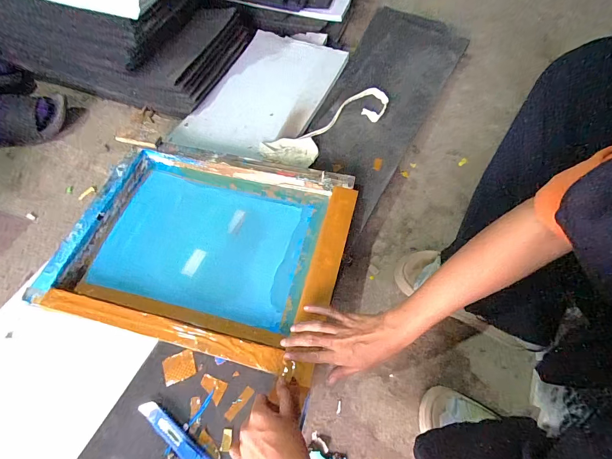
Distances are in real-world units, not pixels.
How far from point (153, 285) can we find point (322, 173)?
1.176 ft

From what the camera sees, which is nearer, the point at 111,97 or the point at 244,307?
the point at 244,307

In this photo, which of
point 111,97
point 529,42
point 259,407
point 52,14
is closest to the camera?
point 259,407

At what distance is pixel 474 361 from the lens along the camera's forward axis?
0.54m

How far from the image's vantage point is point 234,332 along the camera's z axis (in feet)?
1.65

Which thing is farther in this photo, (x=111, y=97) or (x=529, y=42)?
(x=529, y=42)

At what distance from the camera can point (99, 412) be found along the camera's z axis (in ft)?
1.50

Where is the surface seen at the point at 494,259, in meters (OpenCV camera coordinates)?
(0.197, 0.031, 0.333)

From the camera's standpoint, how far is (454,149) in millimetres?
770

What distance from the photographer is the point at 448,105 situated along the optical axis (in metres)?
0.82

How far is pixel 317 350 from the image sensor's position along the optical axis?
442 mm

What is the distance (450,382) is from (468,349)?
0.07 m

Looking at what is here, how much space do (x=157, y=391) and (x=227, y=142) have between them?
48.2cm

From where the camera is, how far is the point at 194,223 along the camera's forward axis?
0.60 meters

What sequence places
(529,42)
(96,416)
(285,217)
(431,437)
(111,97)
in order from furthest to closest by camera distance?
1. (529,42)
2. (111,97)
3. (285,217)
4. (96,416)
5. (431,437)

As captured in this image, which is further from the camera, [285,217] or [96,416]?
[285,217]

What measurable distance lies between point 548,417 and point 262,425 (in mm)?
392

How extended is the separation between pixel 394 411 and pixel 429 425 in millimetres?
61

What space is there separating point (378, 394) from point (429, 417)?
81 mm

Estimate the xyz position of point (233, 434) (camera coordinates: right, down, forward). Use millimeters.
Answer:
(-99, 281, 437)

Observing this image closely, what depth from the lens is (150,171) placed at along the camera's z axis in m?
0.66

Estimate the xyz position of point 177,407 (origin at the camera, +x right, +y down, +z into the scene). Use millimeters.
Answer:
(-186, 256, 460)

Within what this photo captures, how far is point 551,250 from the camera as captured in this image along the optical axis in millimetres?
310
